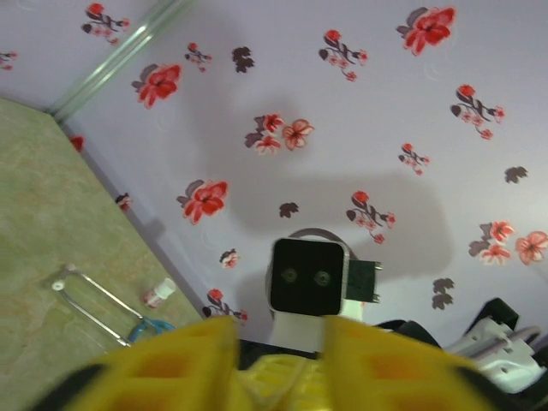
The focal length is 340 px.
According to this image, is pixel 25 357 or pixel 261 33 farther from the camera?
pixel 261 33

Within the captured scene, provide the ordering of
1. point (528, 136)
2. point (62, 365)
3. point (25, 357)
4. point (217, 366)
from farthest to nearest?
1. point (528, 136)
2. point (62, 365)
3. point (25, 357)
4. point (217, 366)

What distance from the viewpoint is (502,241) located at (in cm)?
65.6

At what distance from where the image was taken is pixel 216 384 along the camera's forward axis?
2.54 inches

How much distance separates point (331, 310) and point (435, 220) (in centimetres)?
57.7

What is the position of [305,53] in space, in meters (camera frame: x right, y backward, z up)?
(0.066, -0.705, 0.319)

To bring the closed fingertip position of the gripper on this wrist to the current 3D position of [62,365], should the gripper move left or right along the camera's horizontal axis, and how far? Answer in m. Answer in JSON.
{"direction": "left", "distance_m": 0.226}

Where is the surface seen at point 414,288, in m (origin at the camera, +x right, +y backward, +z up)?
(0.288, -0.684, -0.171)

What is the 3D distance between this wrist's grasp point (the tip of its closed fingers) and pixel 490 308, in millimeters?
367

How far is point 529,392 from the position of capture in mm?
334

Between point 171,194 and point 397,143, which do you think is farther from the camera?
point 171,194

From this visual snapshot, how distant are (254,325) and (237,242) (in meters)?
0.183

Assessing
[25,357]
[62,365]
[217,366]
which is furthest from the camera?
[62,365]

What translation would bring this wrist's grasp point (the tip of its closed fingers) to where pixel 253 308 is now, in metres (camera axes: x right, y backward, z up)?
(-0.046, -0.629, -0.193)

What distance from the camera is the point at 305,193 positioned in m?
0.710

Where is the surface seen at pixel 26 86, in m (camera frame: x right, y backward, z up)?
(-0.482, -0.650, 0.231)

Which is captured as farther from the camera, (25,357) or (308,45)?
(308,45)

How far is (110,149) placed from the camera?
75.8cm

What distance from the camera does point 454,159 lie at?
26.32 inches

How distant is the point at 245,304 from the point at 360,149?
409mm

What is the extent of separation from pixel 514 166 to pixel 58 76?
0.930 metres

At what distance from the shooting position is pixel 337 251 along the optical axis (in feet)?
0.600

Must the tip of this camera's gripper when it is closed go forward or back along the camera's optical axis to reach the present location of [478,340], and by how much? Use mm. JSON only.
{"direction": "forward", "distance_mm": 244}

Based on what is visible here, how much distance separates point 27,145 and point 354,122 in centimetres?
60.6

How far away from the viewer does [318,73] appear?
0.702 metres

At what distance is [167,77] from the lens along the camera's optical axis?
73.9 centimetres

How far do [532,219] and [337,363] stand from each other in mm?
757
